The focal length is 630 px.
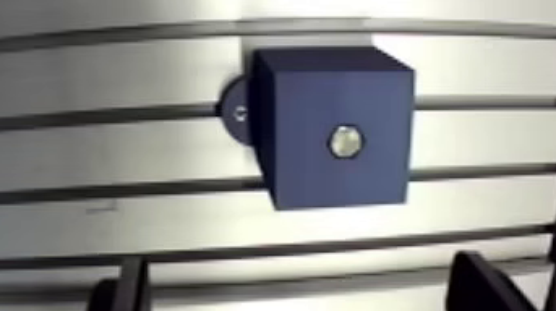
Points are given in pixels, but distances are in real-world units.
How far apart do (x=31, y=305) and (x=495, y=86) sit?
0.351 metres

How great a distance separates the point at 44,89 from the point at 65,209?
81 millimetres

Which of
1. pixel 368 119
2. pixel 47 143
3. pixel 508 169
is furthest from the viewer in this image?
pixel 508 169

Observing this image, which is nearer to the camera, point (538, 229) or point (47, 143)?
point (47, 143)

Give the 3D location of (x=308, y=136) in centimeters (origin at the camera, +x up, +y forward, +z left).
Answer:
(1.0, 32.0, -1.6)

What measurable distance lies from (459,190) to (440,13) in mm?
125

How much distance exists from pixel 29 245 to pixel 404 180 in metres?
0.244

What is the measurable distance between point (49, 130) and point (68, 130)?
1.2 centimetres

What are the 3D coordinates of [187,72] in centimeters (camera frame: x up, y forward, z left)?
(5.0, 36.8, 5.4)

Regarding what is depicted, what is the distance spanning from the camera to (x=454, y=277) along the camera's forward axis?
0.170 meters

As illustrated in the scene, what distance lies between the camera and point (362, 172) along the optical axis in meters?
0.332

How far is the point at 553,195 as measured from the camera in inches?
17.45

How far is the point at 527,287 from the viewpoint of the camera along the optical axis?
1.488ft

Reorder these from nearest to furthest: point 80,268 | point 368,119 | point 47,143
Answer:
1. point 368,119
2. point 47,143
3. point 80,268

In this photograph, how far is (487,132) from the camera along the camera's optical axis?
1.363 feet

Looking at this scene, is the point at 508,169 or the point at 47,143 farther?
the point at 508,169

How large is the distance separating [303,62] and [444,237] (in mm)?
187

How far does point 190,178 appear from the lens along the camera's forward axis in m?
0.392

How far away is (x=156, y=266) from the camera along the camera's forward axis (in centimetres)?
41.2

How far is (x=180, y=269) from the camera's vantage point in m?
0.416

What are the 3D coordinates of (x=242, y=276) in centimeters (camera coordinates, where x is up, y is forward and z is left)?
(-8.3, 42.5, 2.4)

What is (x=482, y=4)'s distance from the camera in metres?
0.383

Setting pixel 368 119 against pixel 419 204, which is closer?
pixel 368 119
